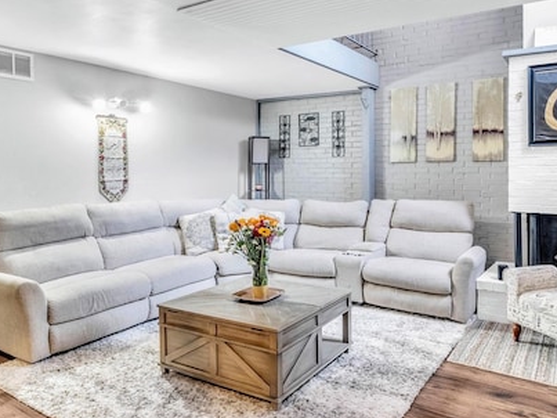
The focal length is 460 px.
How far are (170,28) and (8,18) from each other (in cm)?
103

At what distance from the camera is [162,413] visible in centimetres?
247

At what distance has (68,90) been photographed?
432cm

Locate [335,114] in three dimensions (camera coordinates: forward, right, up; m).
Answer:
(5.92, 0.74, 1.21)

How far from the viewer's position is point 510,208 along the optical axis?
4038 millimetres

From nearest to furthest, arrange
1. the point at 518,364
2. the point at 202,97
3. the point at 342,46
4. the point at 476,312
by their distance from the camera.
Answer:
the point at 518,364
the point at 476,312
the point at 342,46
the point at 202,97

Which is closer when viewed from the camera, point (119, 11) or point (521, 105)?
point (119, 11)

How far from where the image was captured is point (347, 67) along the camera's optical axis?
483 cm

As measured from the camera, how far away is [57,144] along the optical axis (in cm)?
425

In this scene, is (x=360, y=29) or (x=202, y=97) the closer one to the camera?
(x=360, y=29)

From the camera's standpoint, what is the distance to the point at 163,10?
3.00 meters

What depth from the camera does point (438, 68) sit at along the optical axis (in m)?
5.11

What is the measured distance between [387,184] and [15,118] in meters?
3.87

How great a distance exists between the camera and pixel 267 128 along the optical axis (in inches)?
257

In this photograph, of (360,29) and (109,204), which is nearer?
(360,29)

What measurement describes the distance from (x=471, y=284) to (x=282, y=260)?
1.88m

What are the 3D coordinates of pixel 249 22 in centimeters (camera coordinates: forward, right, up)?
(320, -19, 127)

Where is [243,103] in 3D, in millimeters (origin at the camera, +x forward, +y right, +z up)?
(6354, -458, 1436)

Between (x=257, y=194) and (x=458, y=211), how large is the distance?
2787mm

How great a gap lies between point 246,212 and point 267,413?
3112 mm

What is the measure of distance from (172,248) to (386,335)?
2381 mm

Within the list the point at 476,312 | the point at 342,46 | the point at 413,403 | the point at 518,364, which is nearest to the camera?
the point at 413,403

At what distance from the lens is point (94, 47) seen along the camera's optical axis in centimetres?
391
